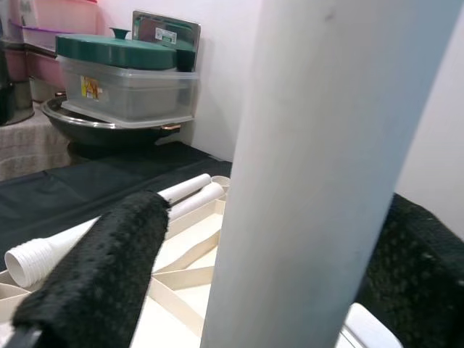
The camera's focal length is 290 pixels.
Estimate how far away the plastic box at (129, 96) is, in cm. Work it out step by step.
True span: about 33.1 cm
Edge pixels: (66, 88), (192, 104)
Apparent span = sqrt((192 - 66)^2 + (104 - 88)^2) = 127 px
Depth = focal length * true span / apparent span = 290 * 33.1 / 127 = 75.6 cm
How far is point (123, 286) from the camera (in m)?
0.064
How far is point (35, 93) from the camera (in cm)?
82.8
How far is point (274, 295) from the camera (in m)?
0.071
